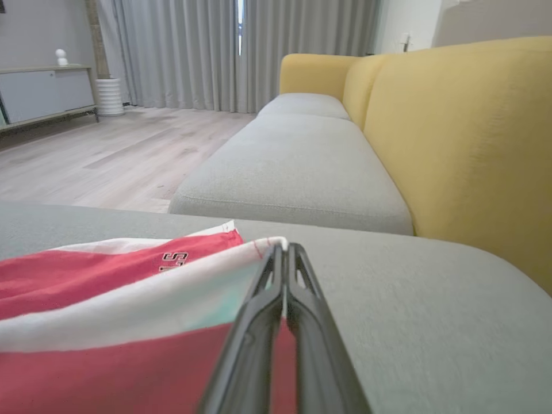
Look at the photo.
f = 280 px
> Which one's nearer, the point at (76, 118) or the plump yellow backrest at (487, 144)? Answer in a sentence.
Of the point at (76, 118) and the plump yellow backrest at (487, 144), the one in front from the camera's view is the plump yellow backrest at (487, 144).
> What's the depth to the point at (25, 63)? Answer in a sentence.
In this image, the depth of the point at (25, 63) is roughly 2.40m.
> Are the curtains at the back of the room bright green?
No, they're grey.
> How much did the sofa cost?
I can't tell from the photo.
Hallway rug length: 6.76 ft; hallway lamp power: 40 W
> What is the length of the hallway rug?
The hallway rug is 6.76 ft long.
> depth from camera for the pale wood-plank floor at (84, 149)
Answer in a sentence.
The pale wood-plank floor at (84, 149) is at a depth of 2.04m.
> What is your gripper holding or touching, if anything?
A red and white piece of fabric.
